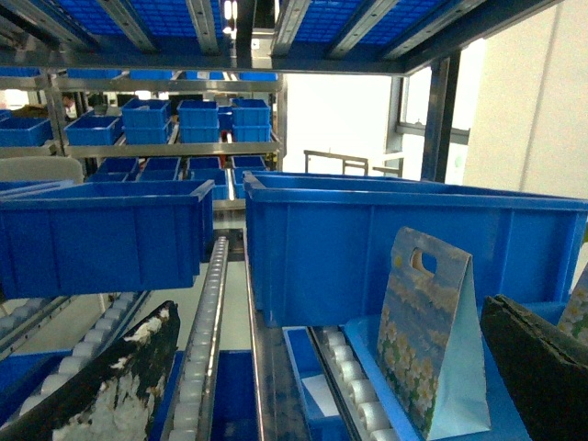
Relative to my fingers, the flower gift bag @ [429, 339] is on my right.
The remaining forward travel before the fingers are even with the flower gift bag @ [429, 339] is 0.14 metres.
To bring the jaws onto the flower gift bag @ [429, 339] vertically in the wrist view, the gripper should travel 0.17 metres down.
